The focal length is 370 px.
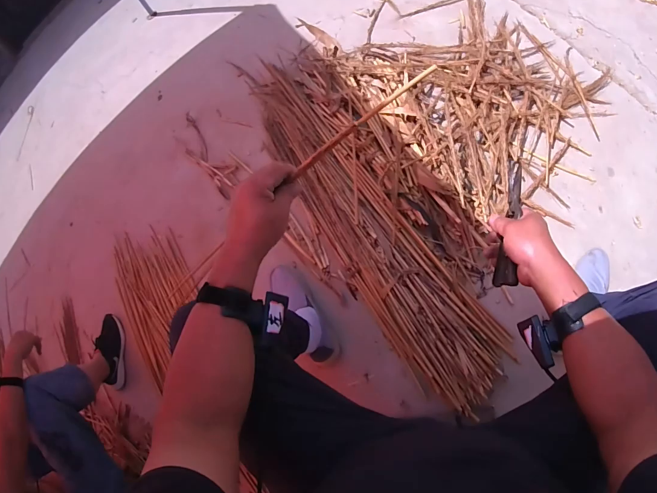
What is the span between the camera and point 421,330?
2.529 feet

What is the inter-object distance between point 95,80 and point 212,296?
1.95 meters

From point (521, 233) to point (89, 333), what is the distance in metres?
1.39

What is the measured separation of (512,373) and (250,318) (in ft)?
2.03

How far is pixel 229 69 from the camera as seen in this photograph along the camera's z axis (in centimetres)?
122.3

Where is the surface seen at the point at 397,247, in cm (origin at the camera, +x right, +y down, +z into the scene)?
(15.7, 0.2, 84.2)

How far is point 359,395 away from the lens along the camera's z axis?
84.3 centimetres

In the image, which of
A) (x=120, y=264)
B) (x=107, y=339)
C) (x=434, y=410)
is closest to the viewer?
(x=434, y=410)

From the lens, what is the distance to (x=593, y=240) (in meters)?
0.75

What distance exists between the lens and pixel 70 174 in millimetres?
1415

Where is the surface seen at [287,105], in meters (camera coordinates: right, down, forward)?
(-0.133, -0.407, 1.038)

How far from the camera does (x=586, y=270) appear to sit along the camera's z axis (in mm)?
687

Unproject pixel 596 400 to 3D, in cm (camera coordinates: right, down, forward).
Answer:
(26.2, 16.9, 28.5)

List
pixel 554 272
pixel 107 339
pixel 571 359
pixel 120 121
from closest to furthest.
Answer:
pixel 571 359 < pixel 554 272 < pixel 107 339 < pixel 120 121

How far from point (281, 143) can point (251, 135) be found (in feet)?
0.46

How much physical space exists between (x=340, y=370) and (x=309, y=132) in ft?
2.07

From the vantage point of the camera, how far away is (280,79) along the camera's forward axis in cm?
108.7

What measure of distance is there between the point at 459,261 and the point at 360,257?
0.23 meters

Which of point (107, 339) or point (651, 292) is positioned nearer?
point (651, 292)

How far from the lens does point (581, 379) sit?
314 millimetres

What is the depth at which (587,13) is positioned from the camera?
0.91m

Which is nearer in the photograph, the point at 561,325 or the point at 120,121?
the point at 561,325

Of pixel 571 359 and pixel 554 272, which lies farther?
pixel 554 272
